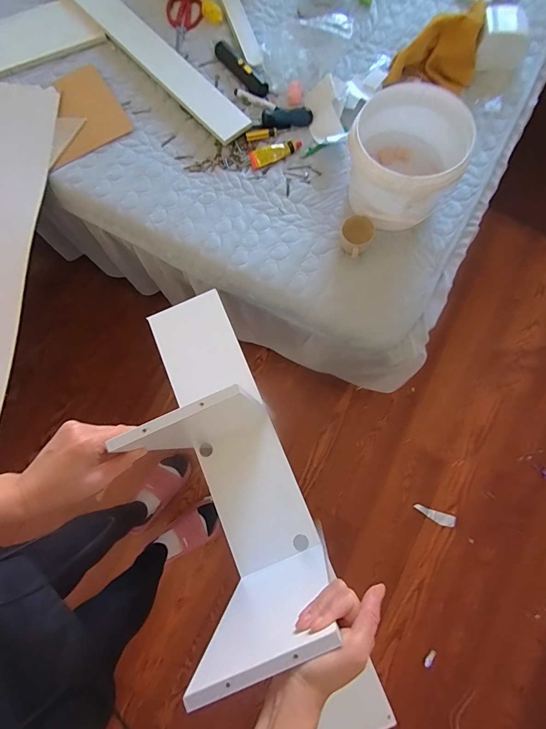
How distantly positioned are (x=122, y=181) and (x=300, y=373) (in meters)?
0.659

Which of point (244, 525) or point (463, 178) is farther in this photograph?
point (463, 178)

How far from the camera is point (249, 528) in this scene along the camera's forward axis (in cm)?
64.0

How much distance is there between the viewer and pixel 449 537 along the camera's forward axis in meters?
1.033

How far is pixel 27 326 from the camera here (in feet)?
3.498

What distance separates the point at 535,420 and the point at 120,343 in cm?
128.4

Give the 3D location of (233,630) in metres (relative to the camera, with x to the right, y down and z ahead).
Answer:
(-0.060, 0.403, 0.554)

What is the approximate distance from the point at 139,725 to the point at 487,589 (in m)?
0.980

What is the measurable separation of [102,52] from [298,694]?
3.808 ft

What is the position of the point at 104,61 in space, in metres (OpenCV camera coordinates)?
(-0.373, -0.672, 0.811)

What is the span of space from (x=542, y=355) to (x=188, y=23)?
132.3 centimetres

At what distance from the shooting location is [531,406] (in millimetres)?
1119

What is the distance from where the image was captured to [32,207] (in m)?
0.710

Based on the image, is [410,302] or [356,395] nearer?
[410,302]

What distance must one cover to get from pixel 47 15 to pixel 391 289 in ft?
3.182

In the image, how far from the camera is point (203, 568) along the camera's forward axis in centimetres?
103.1

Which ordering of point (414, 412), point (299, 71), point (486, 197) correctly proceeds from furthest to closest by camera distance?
point (414, 412), point (299, 71), point (486, 197)

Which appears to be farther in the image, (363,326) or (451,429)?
(451,429)

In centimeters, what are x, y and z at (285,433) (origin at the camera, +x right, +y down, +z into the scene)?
(3.8, 20.7, 110.3)

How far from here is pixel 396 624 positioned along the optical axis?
3.238 feet

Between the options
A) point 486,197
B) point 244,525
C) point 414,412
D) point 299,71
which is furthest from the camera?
point 414,412

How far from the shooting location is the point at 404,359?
693 mm

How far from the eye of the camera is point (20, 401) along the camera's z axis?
106.1 cm
